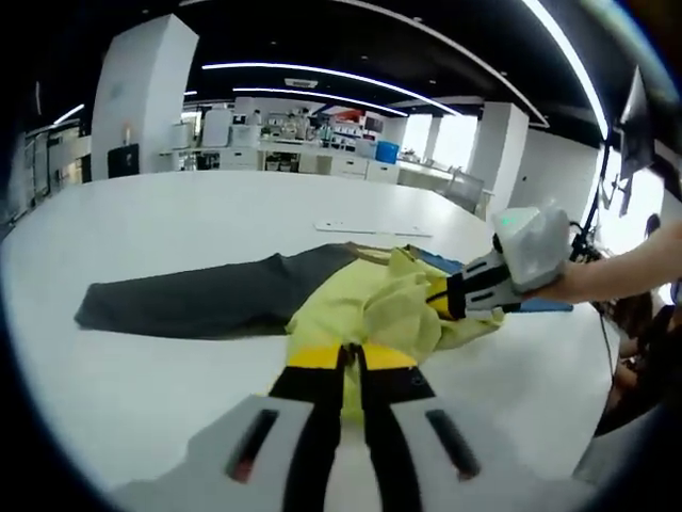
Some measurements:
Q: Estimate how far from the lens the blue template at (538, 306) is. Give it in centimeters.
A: 32.5 cm
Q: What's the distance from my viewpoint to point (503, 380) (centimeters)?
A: 18.4 cm
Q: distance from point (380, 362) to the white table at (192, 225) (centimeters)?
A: 44.6 cm
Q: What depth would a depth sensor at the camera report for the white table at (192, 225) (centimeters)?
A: 37.4 cm
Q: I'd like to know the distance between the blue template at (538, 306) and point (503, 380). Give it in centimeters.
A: 25.1 cm
